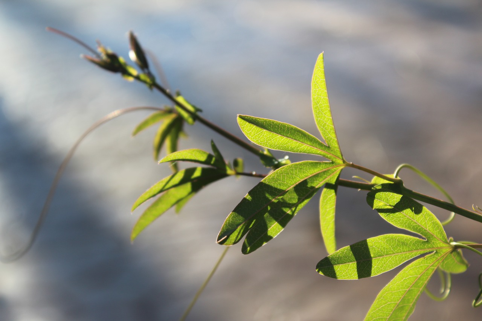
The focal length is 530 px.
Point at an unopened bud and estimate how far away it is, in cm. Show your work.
Location: (137, 52)
Edge pixels: (128, 32), (144, 70)
Apparent span = √((144 − 128)² + (70 − 32)²) = 41 px
Physical span ≈ 2.5 cm
Depth = focal length × physical span / apparent span = 530 × 2.5 / 41 = 32.3 cm
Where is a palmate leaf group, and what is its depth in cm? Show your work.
Location: (287, 178)
Edge pixels: (251, 251), (322, 55)
Apparent span = √((322 − 251)² + (251 − 55)²) = 208 px
Physical span ≈ 8.7 cm
Depth = focal length × physical span / apparent span = 530 × 8.7 / 208 = 22.2 cm
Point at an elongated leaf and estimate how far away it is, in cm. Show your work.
Location: (276, 198)
Edge pixels: (217, 238), (342, 165)
Apparent span = √((342 − 217)² + (238 − 165)²) = 145 px
Physical span ≈ 6.0 cm
Depth = focal length × physical span / apparent span = 530 × 6.0 / 145 = 21.9 cm
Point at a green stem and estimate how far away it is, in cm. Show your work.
Location: (209, 123)
Edge pixels: (136, 76), (265, 156)
Apparent span = √((265 − 136)² + (156 − 76)²) = 152 px
Physical span ≈ 8.1 cm
Depth = focal length × physical span / apparent span = 530 × 8.1 / 152 = 28.2 cm
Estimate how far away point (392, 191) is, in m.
0.217
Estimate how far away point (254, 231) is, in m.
0.216
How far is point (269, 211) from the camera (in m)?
0.220
